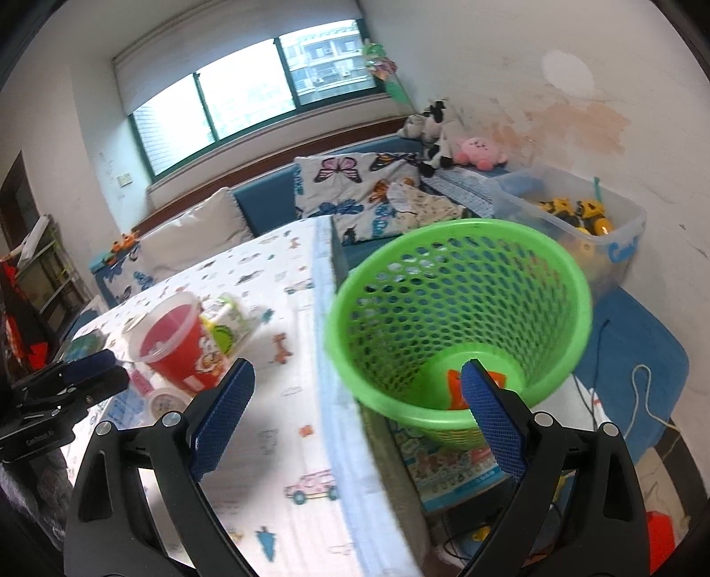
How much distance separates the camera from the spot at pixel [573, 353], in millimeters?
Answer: 152 mm
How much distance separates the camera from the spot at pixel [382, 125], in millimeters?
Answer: 1427 mm
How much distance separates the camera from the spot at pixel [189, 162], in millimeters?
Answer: 1672 mm
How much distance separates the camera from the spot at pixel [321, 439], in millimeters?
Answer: 202 mm
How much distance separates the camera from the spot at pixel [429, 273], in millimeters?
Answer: 378 mm
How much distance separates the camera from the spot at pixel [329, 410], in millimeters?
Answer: 223 mm
